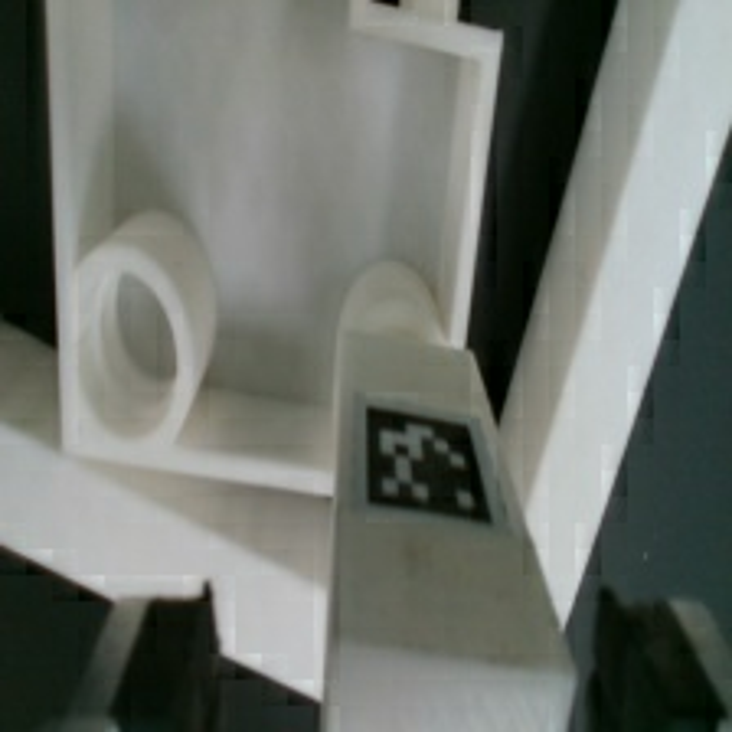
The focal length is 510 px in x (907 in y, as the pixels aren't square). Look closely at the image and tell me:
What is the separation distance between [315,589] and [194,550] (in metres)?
0.033

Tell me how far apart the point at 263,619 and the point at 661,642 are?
10.0cm

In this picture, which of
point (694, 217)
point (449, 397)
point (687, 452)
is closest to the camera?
point (449, 397)

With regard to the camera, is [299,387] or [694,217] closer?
[694,217]

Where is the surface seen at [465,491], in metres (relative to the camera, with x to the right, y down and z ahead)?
(0.016, 0.012, 0.086)

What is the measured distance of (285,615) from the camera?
0.468 feet

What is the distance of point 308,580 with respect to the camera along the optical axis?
0.142m

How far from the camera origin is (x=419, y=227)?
0.496ft

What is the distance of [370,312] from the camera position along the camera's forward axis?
13.4 cm

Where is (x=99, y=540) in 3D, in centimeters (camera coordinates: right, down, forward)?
(-7.1, 2.7, 13.6)

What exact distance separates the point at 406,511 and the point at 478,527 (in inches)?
0.45

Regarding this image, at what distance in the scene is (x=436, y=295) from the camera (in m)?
0.154

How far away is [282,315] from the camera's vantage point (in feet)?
0.504

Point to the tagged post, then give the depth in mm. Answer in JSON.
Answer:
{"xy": [426, 557], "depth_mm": 75}

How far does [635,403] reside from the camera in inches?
5.31

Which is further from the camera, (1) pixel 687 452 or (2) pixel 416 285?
(1) pixel 687 452

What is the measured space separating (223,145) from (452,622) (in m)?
0.106

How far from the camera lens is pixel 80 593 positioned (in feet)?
0.565
